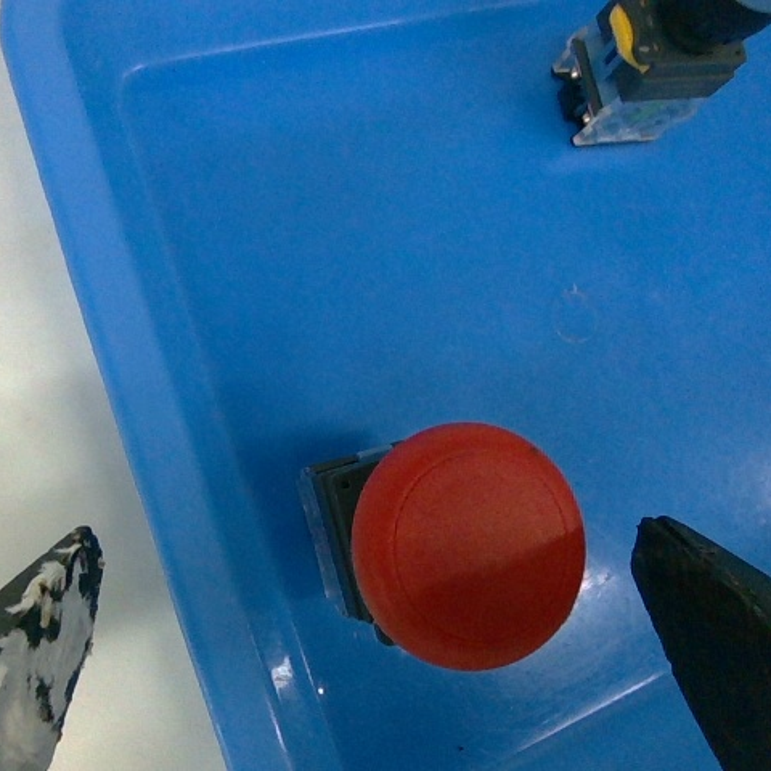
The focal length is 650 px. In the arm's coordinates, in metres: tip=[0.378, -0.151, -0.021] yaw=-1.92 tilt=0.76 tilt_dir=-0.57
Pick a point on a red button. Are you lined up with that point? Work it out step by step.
Red button: pixel (468, 543)
Spot straight below the gripper: (374, 553)
Error right in the image: about 0.014 m
Error up in the image: about 0.001 m
Image right, in the arm's axes = (cos(yaw), sin(yaw)) = (cos(-1.92), sin(-1.92)) = (-0.342, -0.940)
Image up, in the arm's axes = (-sin(yaw), cos(yaw)) = (0.940, -0.342)
Move = error right * image right + error up * image up = 0.014 * (-0.342, -0.940) + 0.001 * (0.940, -0.342) = (-0.004, -0.014) m
Goal = tip + move = (0.378, -0.151) + (-0.004, -0.014) = (0.374, -0.165) m
Length of the move = sqrt((-0.004)^2 + (-0.014)^2) = 0.015 m
Lined up (within 0.02 m)? 0.015 < 0.02, so yes
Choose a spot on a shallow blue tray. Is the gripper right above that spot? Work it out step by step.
Shallow blue tray: pixel (76, 243)
Spot straight below the gripper: (374, 553)
Error right in the image: about -0.053 m
Error up in the image: about 0.067 m
Image right, in the arm's axes = (cos(yaw), sin(yaw)) = (cos(-1.92), sin(-1.92)) = (-0.342, -0.940)
Image up, in the arm's axes = (-sin(yaw), cos(yaw)) = (0.940, -0.342)
Move = error right * image right + error up * image up = -0.053 * (-0.342, -0.940) + 0.067 * (0.940, -0.342) = (0.081, 0.027) m
Goal = tip + move = (0.378, -0.151) + (0.081, 0.027) = (0.459, -0.124) m
Length of the move = sqrt(0.081^2 + 0.027^2) = 0.085 m
Lined up (within 0.02 m)? 0.085 >= 0.02, so no
